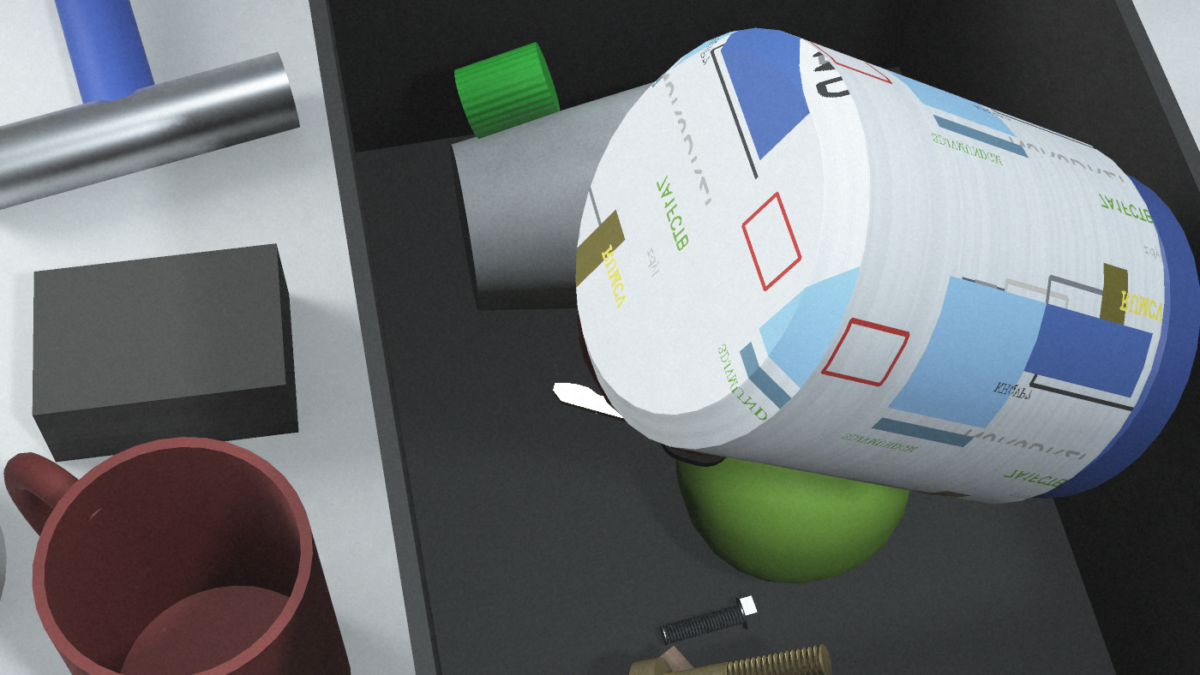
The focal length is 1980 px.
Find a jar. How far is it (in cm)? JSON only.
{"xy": [879, 280], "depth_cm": 36.8}
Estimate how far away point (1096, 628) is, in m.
0.58
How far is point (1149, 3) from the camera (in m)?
0.71
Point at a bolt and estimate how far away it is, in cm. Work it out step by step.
Position in the image: (714, 621)
Edge pixels: (661, 636), (757, 609)
Size in the image = √((757 − 661)² + (636 − 609)²) = 100 px
Actual size ≈ 2.9 cm
Depth = focal length × actual size / size in the image = 1980 × 2.9 / 100 = 57.4 cm
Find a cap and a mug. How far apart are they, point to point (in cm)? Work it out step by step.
Cap: pixel (507, 90), depth ≈ 58.8 cm
Mug: pixel (177, 564), depth ≈ 56.7 cm
Gap across the image ≈ 16.7 cm
Depth gap = 58.8 − 56.7 = 2.1 cm
Distance = √(gap across the image² + depth gap²) = √(16.7² + 2.1²) = 16.8 cm
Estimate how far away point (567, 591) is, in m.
0.59
